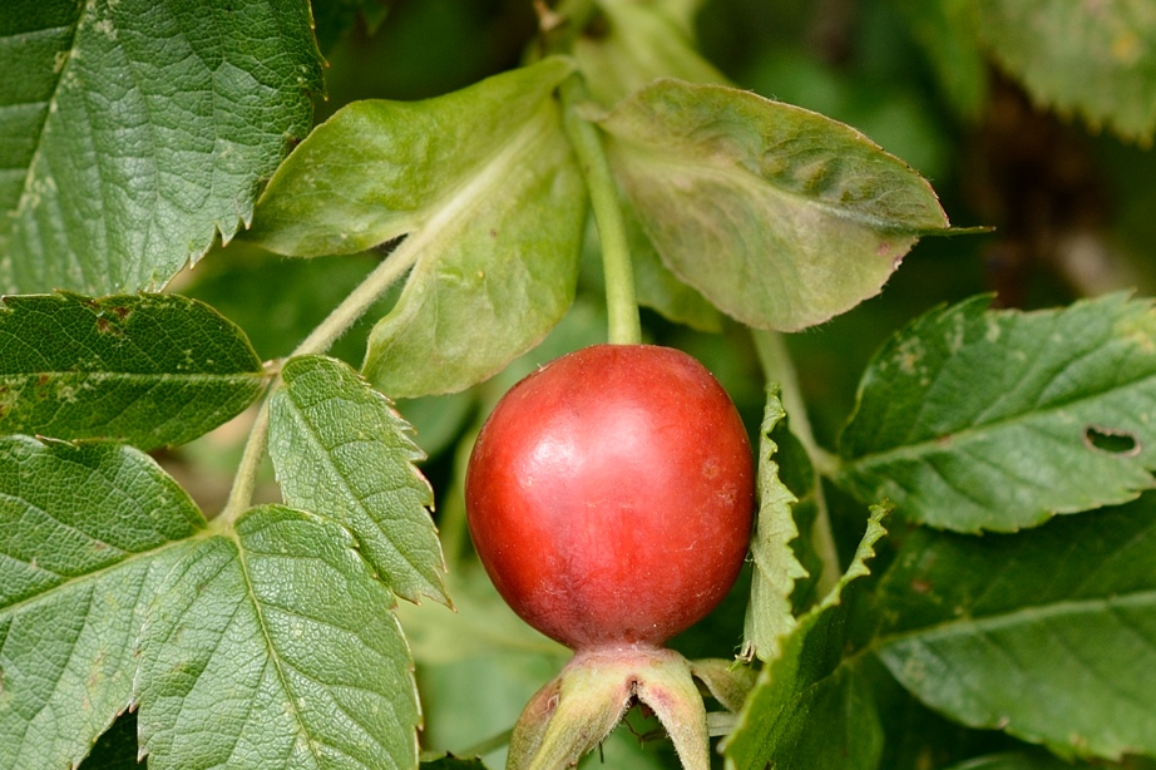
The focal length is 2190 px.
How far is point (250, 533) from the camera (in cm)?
11.5
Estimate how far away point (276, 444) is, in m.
0.116
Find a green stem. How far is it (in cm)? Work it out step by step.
Pixel: (805, 435)
Edges: (770, 330), (836, 583)
Size in the image = sqrt((836 - 770)^2 + (583 - 330)^2) = 261 px
Actual size: about 1.6 cm
Distance from the camera = focal length * actual size / size in the image = 2190 * 1.6 / 261 = 13.4 cm
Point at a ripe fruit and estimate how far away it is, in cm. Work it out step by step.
Pixel: (612, 497)
Edges: (577, 648), (650, 346)
Size in the image = sqrt((650 - 577)^2 + (648 - 346)^2) = 311 px
Actual size: about 1.6 cm
Distance from the camera = focal length * actual size / size in the image = 2190 * 1.6 / 311 = 11.3 cm
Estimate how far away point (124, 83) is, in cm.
12.1
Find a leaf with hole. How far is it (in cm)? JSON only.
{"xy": [1031, 409], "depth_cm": 12.7}
